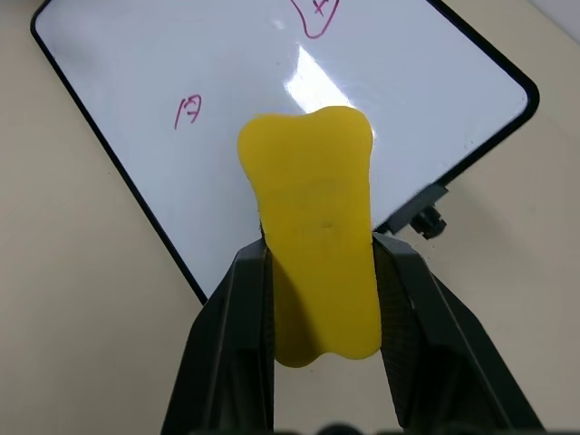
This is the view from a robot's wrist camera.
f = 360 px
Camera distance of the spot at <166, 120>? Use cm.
22.4 cm
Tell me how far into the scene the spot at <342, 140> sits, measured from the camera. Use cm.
9.6 cm
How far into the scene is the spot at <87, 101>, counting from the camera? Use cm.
24.1 cm
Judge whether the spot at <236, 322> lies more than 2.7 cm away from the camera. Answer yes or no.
yes
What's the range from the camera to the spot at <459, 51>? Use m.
0.179 m
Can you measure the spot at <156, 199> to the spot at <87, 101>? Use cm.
8.9 cm
